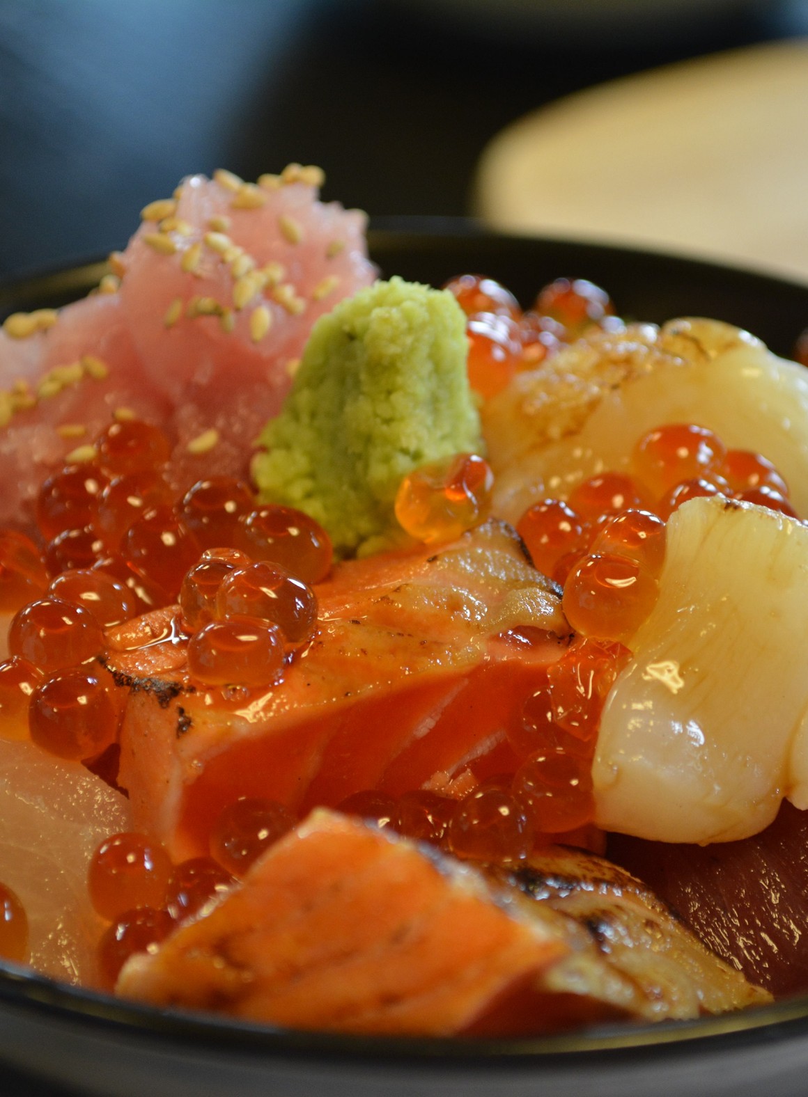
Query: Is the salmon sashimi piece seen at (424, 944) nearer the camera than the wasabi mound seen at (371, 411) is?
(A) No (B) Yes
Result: B
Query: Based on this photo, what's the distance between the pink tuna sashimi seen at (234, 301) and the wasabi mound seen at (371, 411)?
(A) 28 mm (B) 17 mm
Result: B
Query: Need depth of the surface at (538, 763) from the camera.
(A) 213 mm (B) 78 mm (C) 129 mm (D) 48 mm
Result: C
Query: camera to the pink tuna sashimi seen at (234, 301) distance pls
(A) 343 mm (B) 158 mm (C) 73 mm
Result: B
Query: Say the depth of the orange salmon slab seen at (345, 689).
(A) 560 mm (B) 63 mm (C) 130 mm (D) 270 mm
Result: C
